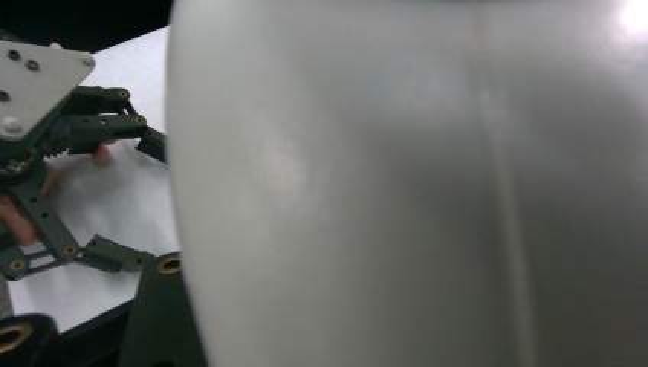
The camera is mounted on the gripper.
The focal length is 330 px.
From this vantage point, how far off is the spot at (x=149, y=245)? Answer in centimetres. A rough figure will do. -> 24 cm
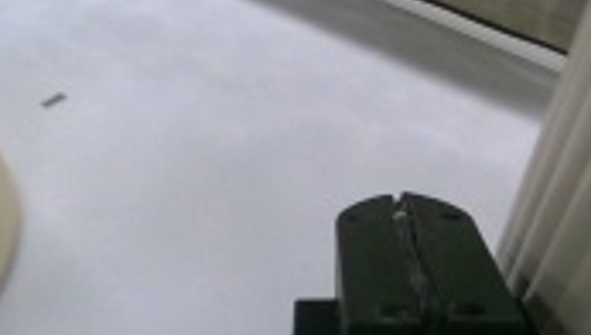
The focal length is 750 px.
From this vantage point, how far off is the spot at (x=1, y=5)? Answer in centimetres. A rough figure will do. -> 20 cm
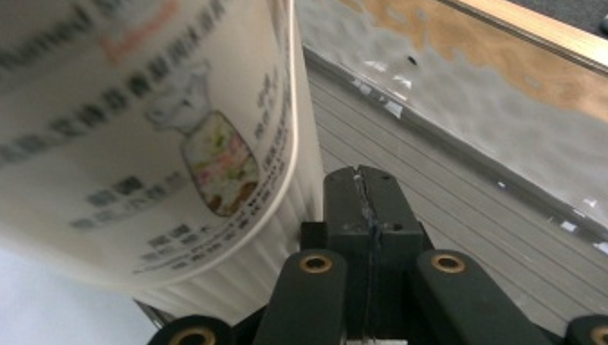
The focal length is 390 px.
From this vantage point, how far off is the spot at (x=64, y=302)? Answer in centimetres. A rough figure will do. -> 19 cm
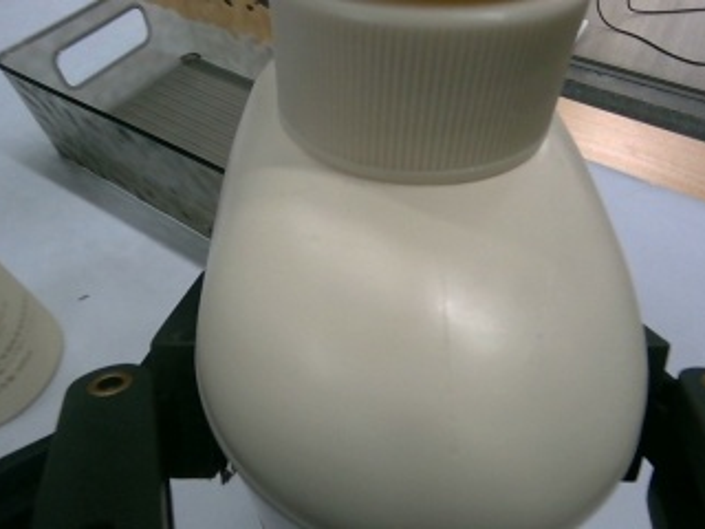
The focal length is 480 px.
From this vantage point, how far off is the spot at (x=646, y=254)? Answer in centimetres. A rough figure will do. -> 30 cm
